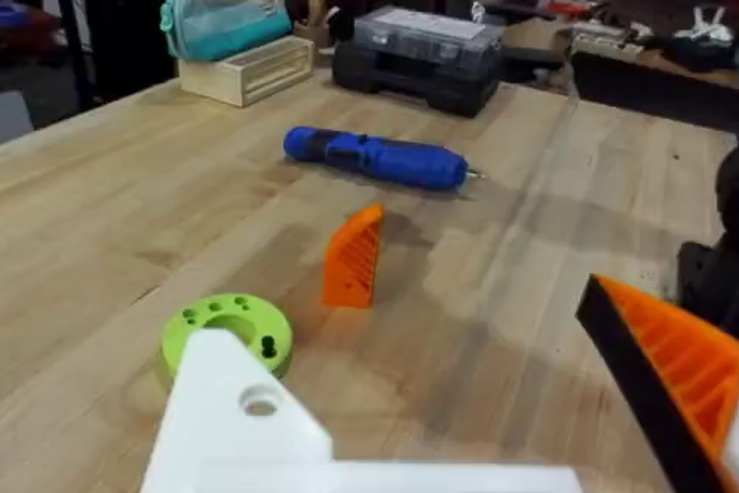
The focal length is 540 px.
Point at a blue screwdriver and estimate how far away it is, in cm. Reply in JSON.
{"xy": [398, 162], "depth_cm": 57.8}
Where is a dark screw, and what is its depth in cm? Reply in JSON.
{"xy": [269, 351], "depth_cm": 36.4}
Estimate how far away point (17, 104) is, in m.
1.50
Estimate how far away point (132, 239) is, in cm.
48.6
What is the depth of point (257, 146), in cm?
65.3
